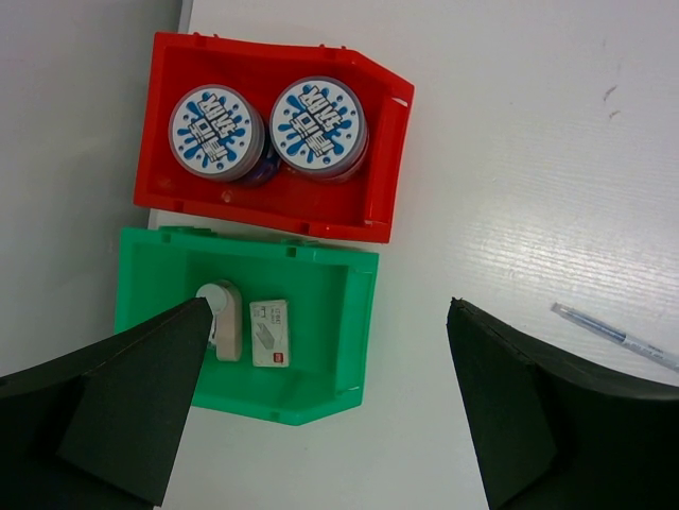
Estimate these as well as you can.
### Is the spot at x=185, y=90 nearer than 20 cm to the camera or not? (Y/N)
N

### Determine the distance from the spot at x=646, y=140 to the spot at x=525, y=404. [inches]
Close to 12.7 in.

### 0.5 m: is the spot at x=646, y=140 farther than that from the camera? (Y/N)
N

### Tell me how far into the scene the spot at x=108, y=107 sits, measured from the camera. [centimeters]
Roughly 39.3 cm.

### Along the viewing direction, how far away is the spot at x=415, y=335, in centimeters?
Around 34.3 cm.

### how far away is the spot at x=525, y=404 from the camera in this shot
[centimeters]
Maybe 8.5 cm.

